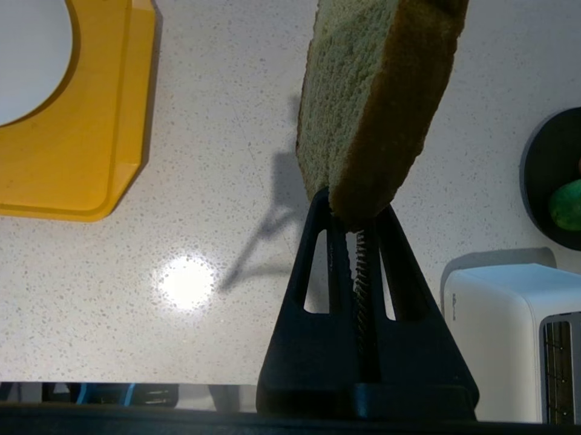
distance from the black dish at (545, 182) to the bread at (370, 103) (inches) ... 22.2
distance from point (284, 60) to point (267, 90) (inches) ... 1.7
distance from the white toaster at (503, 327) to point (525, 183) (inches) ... 9.1
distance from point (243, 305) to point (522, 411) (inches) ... 12.3
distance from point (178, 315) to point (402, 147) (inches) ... 17.2
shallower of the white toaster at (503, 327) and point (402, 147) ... point (402, 147)
